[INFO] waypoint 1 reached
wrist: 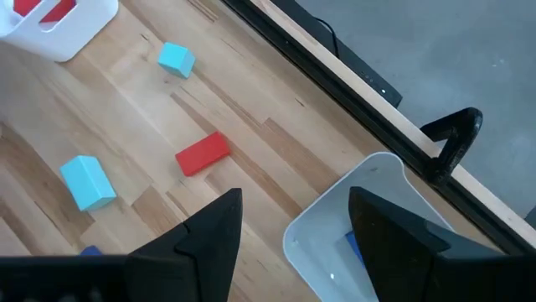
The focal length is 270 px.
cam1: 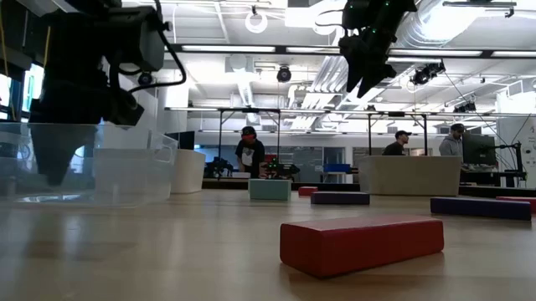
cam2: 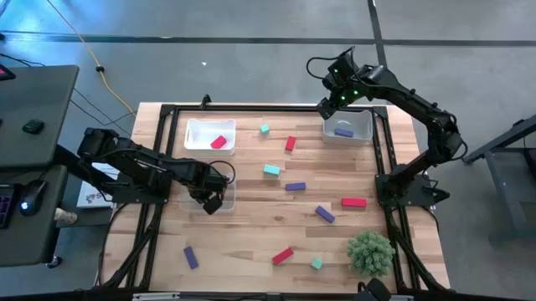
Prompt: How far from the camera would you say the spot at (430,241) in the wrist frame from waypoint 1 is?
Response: 0.063 meters

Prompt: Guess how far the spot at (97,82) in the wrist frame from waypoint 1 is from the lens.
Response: 0.370 meters

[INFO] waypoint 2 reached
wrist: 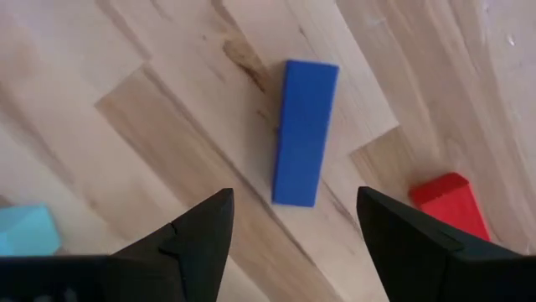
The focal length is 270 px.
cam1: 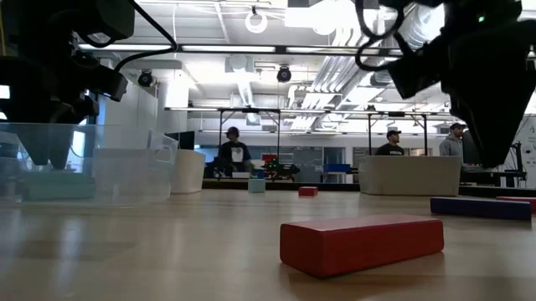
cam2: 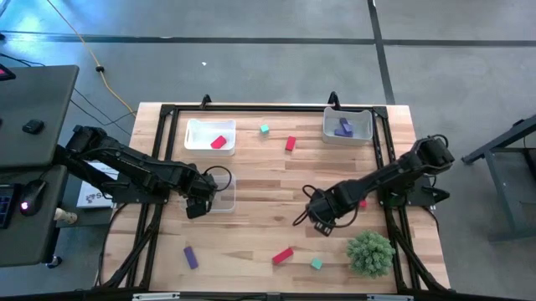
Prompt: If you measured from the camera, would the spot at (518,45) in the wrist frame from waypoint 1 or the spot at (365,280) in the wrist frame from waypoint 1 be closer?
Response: the spot at (365,280) in the wrist frame from waypoint 1

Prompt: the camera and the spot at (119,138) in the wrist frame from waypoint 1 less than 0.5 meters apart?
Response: yes

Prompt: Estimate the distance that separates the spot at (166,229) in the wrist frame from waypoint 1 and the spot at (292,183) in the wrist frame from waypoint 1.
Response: 0.168 meters

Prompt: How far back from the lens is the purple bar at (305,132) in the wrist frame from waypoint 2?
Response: 0.137 meters

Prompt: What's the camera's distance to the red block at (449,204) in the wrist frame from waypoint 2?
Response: 0.151 meters

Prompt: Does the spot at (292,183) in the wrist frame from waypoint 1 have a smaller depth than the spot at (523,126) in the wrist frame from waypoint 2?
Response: no

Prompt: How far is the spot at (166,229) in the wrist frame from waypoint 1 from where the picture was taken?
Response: 0.340 meters

